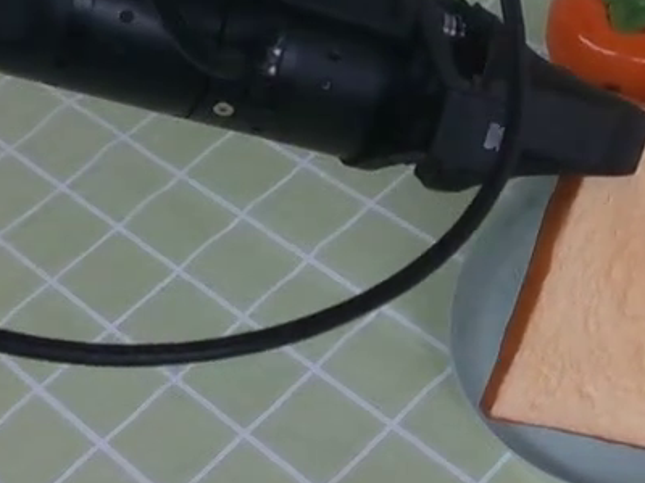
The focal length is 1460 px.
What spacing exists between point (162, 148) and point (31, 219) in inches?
2.83

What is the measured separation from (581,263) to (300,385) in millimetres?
158

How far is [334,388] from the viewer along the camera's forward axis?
23.73 inches

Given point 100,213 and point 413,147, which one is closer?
point 413,147

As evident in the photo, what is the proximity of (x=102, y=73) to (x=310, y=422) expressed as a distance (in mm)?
223

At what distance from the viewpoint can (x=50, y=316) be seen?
0.68m

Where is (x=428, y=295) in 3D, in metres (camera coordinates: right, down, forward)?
(0.045, 0.023, 0.623)

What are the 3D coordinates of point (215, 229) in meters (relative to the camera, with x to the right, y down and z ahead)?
(-0.050, -0.006, 0.691)

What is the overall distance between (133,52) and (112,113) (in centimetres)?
37.0

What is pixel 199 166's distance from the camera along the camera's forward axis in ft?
2.38

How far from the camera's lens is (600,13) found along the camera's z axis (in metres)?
0.62

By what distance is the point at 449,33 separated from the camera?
437mm

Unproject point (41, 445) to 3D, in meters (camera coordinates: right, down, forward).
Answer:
(-0.118, 0.086, 0.631)

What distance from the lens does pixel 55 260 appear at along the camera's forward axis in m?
0.71

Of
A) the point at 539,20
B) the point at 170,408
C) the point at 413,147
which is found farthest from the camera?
the point at 539,20

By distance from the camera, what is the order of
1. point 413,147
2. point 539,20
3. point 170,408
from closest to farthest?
point 413,147, point 170,408, point 539,20

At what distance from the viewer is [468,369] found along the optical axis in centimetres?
56.9

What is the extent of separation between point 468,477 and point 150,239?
220mm

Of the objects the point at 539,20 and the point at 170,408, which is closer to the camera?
the point at 170,408

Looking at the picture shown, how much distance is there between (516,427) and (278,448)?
0.325 feet

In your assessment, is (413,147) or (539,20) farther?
(539,20)

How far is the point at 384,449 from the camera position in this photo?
574mm

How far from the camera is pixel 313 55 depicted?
0.42m
